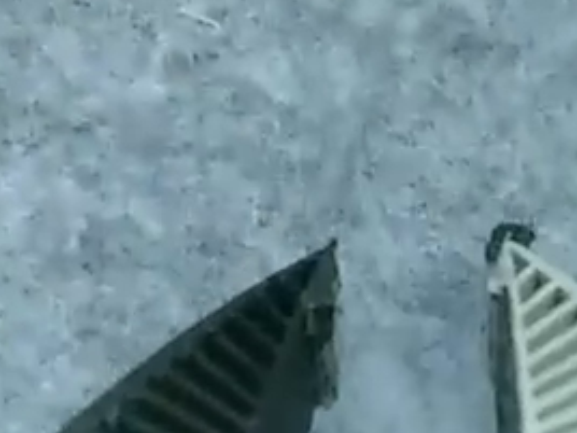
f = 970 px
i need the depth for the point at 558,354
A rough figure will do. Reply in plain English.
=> The point at 558,354 sits 104 mm from the camera.
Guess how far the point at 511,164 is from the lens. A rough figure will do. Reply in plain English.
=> The camera is separated from the point at 511,164 by 127 mm.
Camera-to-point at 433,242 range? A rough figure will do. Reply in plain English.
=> The camera sees the point at 433,242 at a depth of 131 mm.
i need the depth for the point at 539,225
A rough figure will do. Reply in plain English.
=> The distance from the camera to the point at 539,225 comes out to 126 mm.
